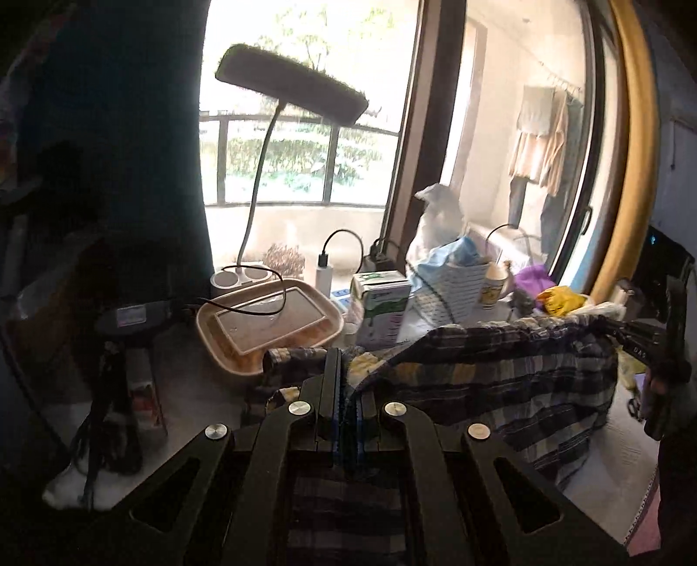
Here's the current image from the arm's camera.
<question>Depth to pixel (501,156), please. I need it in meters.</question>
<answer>1.591 meters</answer>
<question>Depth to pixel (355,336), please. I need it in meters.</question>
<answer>0.334 meters</answer>
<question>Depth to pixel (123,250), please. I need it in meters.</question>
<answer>0.229 meters</answer>
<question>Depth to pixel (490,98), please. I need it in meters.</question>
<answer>1.427 meters</answer>
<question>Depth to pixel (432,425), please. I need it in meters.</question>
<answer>0.068 meters</answer>
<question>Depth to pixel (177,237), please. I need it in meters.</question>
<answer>0.265 meters</answer>
